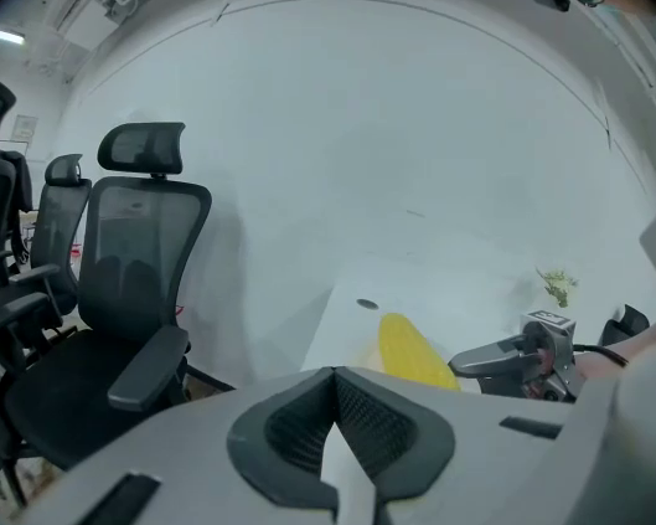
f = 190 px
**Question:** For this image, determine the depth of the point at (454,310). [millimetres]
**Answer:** 621 millimetres.

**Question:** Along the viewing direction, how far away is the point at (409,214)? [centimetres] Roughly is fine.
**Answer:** 60 centimetres.

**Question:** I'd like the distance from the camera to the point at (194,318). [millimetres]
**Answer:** 778 millimetres.

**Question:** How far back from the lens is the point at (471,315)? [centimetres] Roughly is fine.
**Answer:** 61 centimetres.

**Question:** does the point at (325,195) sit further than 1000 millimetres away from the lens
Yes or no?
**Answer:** No.

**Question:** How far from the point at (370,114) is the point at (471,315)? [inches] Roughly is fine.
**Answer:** 33 inches.

